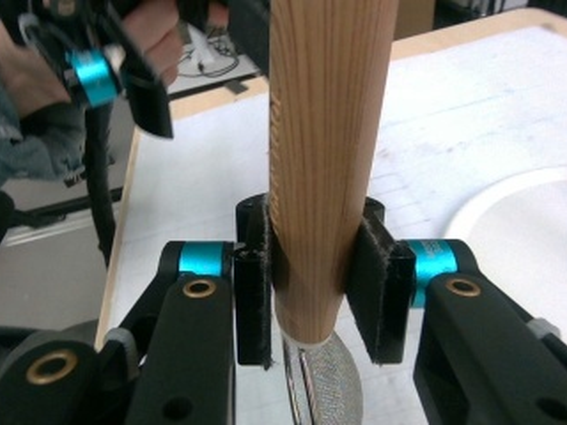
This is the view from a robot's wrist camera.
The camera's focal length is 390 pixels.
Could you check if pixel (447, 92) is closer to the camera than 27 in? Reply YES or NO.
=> YES.
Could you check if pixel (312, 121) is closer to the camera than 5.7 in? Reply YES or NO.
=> YES.
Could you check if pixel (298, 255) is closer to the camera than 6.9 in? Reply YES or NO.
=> YES.
